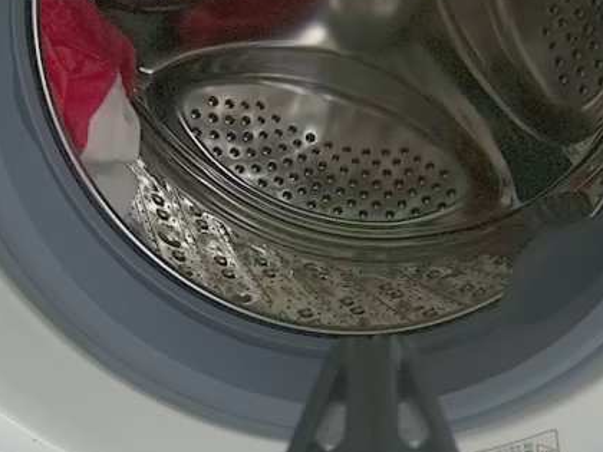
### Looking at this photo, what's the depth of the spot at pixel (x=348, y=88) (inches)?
26.8 in

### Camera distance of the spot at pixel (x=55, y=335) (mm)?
371 mm

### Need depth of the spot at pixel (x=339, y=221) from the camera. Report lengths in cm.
75.8 cm

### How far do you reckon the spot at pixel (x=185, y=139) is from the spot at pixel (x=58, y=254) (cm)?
38.7 cm

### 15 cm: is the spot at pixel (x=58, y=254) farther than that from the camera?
yes

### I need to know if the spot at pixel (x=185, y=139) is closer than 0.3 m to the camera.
no

